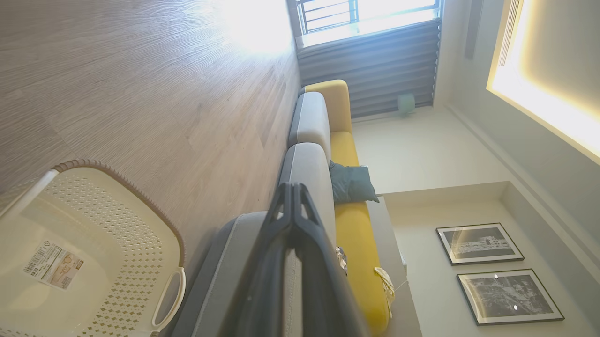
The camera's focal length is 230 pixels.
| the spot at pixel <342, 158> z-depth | 262 cm. |
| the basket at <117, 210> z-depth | 41 cm. |
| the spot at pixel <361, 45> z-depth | 336 cm. |
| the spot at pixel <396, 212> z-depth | 262 cm. |
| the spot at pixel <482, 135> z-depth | 281 cm. |
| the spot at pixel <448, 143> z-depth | 293 cm. |
